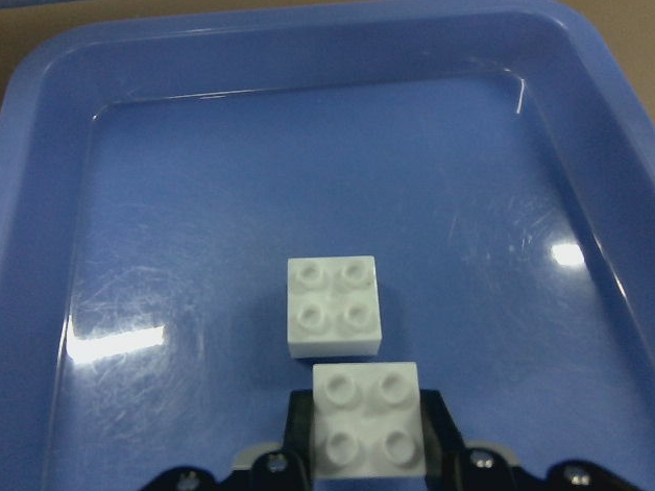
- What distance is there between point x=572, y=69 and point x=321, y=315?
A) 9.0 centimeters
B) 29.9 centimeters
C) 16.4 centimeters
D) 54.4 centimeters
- C
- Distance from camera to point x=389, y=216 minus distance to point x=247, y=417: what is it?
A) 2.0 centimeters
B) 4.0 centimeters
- B
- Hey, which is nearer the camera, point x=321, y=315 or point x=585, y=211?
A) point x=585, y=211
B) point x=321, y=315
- B
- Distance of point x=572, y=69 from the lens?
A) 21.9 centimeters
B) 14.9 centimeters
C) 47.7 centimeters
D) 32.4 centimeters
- A
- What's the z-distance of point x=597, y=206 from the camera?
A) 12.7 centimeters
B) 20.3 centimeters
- B
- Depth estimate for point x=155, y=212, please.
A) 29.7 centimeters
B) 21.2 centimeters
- B
